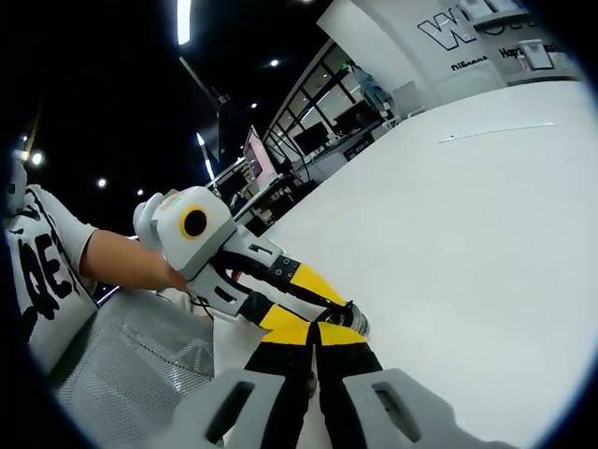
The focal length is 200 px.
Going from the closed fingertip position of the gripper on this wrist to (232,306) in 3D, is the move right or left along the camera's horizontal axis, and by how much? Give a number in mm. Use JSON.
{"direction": "left", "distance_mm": 64}

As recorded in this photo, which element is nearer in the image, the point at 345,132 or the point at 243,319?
the point at 243,319

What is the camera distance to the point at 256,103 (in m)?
3.535

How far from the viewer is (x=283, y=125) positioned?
4674mm

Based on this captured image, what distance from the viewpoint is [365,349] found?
0.239 feet

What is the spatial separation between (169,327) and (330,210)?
38.8 cm

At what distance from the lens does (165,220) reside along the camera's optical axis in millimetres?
131

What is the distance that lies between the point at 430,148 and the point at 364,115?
7.142 feet

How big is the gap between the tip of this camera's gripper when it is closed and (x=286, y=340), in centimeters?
4.7

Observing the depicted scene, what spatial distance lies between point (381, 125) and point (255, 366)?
2.493 m

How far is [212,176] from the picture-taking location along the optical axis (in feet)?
14.997

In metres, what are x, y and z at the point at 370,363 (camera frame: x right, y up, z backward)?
(0.025, -0.053, -0.062)

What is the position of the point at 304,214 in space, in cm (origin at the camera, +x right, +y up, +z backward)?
(-0.6, 4.1, -53.2)

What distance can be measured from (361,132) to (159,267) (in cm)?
221.4

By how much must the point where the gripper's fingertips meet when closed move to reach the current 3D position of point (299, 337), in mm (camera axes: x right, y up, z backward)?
(-7, 11, 41)

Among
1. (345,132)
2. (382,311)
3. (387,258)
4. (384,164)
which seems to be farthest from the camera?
(345,132)

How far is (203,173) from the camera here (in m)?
4.387

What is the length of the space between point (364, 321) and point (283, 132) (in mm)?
5274

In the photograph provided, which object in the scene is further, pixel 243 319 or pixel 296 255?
pixel 296 255

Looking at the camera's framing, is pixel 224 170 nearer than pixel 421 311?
No

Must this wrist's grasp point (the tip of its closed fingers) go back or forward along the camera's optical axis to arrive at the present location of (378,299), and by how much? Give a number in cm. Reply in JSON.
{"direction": "forward", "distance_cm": 2.5}

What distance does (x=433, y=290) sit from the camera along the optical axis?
4.73 inches

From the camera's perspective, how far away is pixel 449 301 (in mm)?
102

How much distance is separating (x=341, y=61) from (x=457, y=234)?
381.7 centimetres

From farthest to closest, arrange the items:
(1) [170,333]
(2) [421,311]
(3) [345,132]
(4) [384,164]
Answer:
(3) [345,132] > (4) [384,164] > (1) [170,333] > (2) [421,311]

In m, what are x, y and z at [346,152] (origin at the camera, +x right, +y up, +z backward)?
(0.438, 0.852, -2.042)

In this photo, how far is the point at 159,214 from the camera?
5.39 inches
